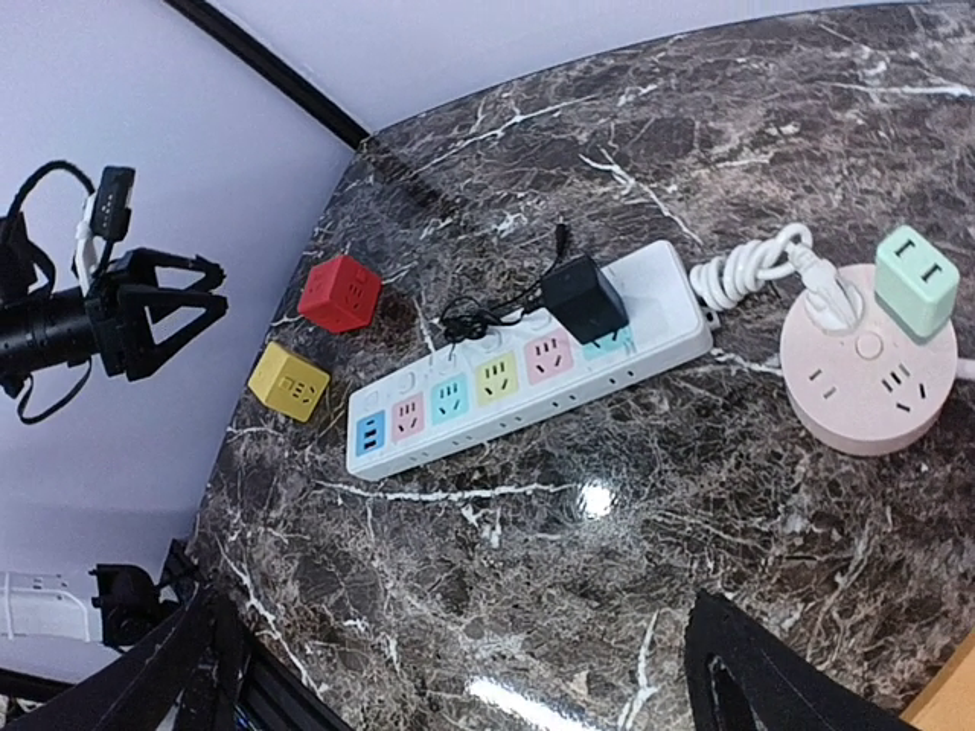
From where this photo was taken, how far away is the white power strip @ (476, 392)? I need it in centimeters. Tell me briefly.
=> Somewhere near 36.7 cm.
distance from camera to the red cube @ (340, 296)? I need it in centimeters. Answer in a sentence.
=> The depth is 51.4 cm.
I'd like the distance from the camera to the black plug @ (581, 297). I need it in centimeters. Tell me briefly.
=> 28.7 cm from the camera.
Which is at a greater distance from the camera, the yellow cube @ (285, 381) or the round socket @ (869, 389)? Tell me briefly.
=> the yellow cube
how wide would u say the black plug @ (581, 297) is
I need it in centimeters. Tell me briefly.
=> Maybe 3.7 cm.
